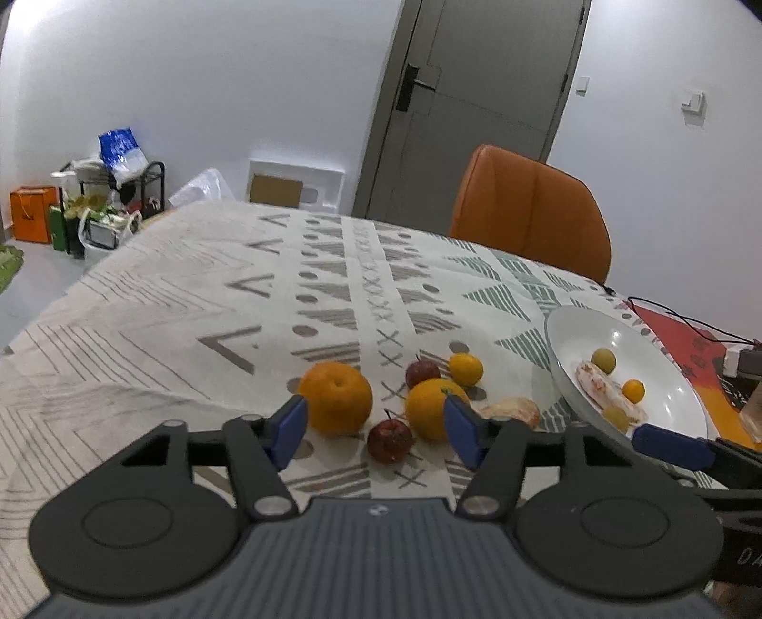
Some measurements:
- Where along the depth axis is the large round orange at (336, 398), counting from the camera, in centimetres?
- 18 centimetres.
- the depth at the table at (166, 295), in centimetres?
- 25 centimetres.
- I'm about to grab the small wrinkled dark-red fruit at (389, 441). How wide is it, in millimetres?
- 25 millimetres.
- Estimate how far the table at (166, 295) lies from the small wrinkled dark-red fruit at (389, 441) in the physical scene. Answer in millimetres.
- 210 millimetres.
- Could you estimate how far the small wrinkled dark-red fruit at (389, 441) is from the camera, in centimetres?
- 18 centimetres.
